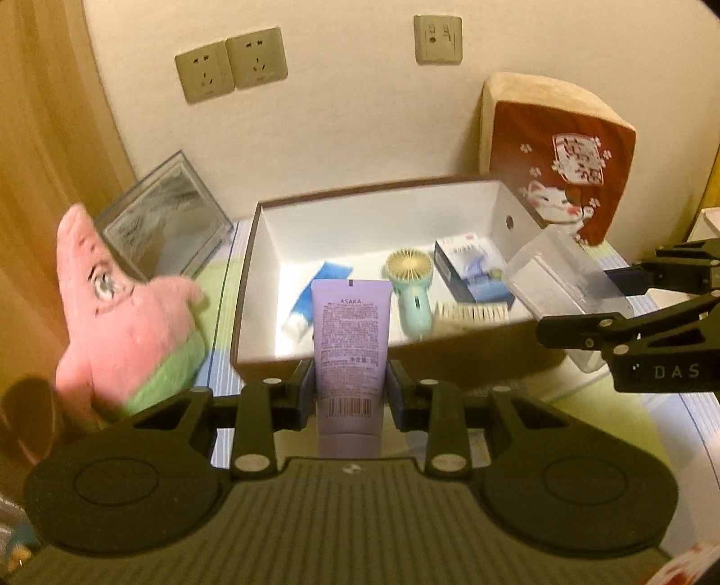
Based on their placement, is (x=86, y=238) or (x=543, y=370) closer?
(x=86, y=238)

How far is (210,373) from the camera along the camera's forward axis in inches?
14.91

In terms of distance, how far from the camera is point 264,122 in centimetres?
49.1

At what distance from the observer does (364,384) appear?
14.3cm

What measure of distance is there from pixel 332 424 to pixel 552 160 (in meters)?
0.460

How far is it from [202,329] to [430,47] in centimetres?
56.1

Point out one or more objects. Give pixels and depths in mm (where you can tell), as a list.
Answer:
- blue tube [303, 300]
- brown cardboard box [473, 356]: 275 mm
- blue-and-white carton [473, 270]: 396 mm
- pale brush [473, 313]: 351 mm
- small mint handheld fan [412, 293]: 396 mm
- pink starfish plush [122, 315]: 273 mm

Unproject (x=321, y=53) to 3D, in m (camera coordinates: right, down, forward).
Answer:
(-0.045, -0.359, 0.428)

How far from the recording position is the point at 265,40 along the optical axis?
393mm

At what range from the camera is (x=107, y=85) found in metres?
0.365

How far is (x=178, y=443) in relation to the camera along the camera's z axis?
0.061m

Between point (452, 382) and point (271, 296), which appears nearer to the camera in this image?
point (452, 382)

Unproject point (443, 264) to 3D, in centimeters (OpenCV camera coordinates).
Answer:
(12.4, -2.8, 43.4)

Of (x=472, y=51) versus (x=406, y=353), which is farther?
(x=472, y=51)

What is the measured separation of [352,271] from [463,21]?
0.464 m

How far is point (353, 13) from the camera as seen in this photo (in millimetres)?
388

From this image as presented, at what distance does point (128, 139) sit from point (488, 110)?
589 millimetres

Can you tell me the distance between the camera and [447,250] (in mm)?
427
